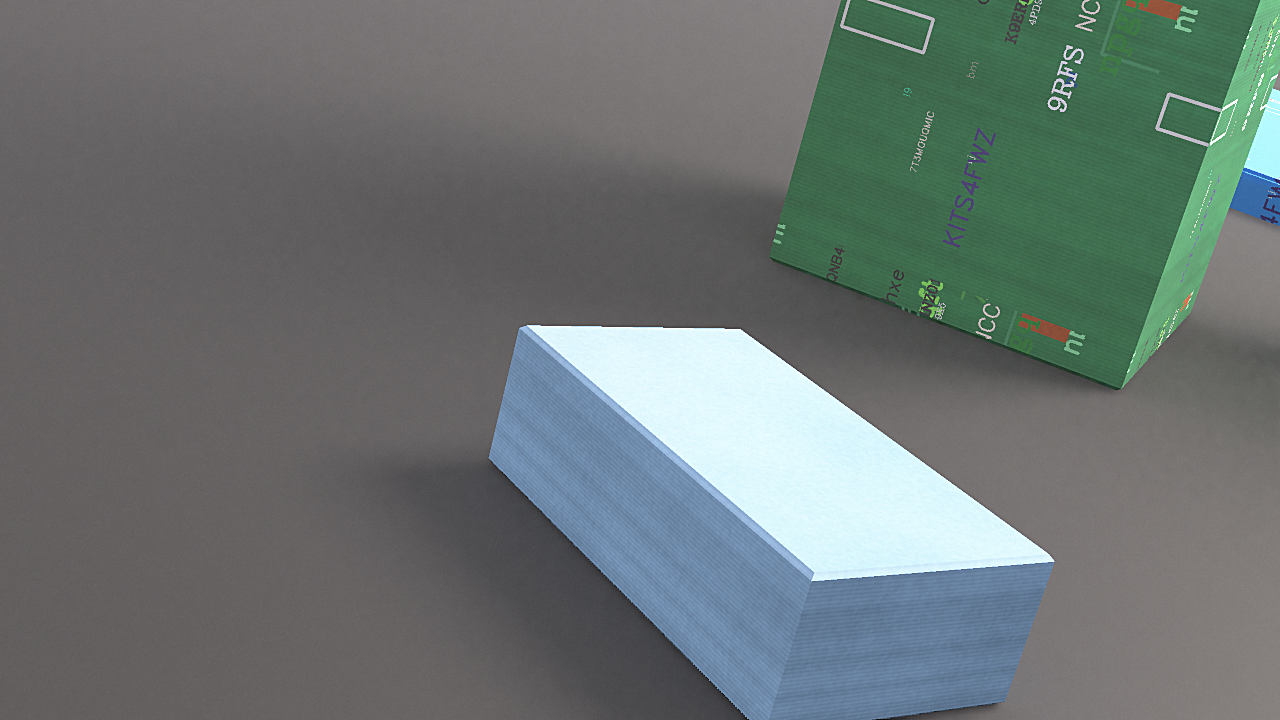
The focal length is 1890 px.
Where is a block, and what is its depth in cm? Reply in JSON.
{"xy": [766, 524], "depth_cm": 19.1}
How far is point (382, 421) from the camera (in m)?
0.239
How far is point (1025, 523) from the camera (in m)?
0.259
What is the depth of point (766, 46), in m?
0.554
